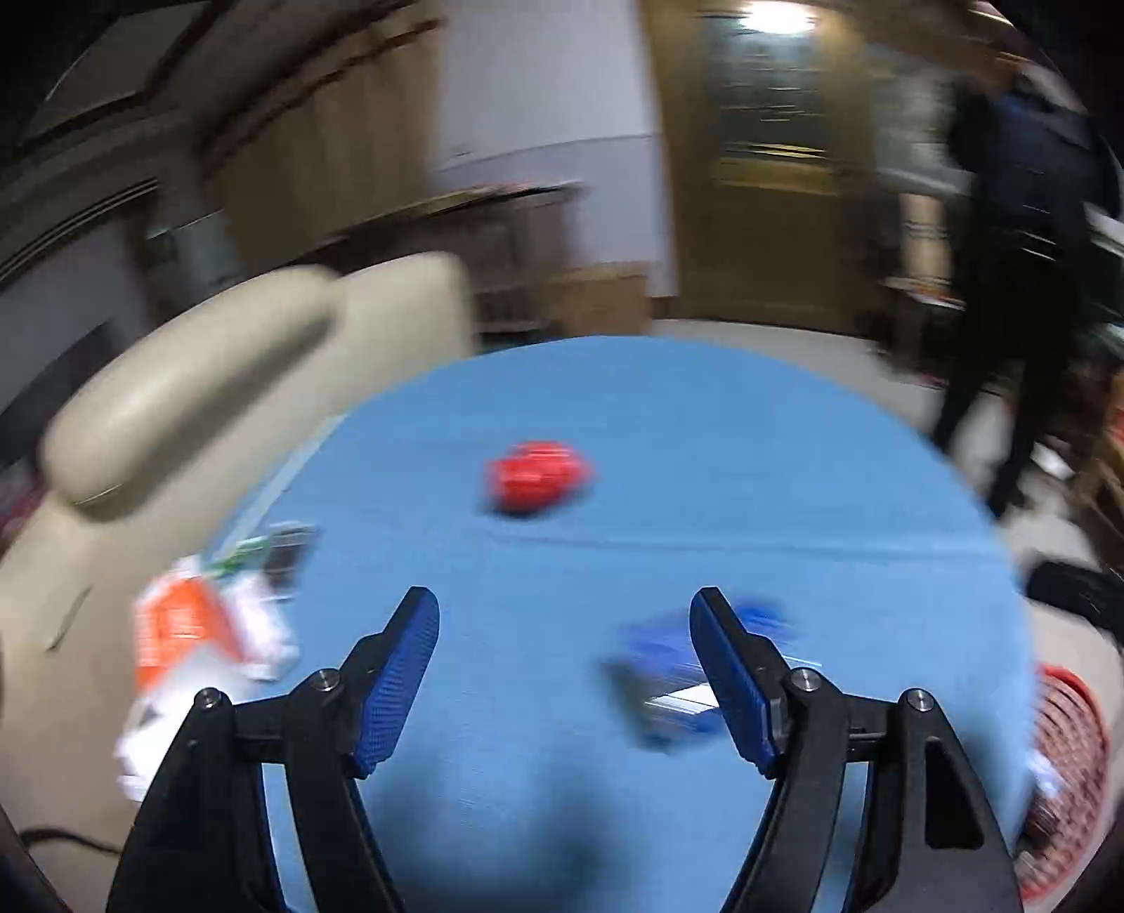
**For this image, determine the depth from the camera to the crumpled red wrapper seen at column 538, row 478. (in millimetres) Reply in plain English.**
The camera is separated from the crumpled red wrapper seen at column 538, row 478 by 357 millimetres.

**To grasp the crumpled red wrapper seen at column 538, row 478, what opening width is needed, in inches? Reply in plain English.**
To fit around the crumpled red wrapper seen at column 538, row 478, the fingers should spread 3 inches.

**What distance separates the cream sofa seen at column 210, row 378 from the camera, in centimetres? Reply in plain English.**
The camera is separated from the cream sofa seen at column 210, row 378 by 38 centimetres.

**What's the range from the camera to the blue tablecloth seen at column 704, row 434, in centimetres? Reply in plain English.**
The camera is separated from the blue tablecloth seen at column 704, row 434 by 43 centimetres.

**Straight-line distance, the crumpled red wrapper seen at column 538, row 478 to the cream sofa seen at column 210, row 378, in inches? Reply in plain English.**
distance from the crumpled red wrapper seen at column 538, row 478 to the cream sofa seen at column 210, row 378 is roughly 16 inches

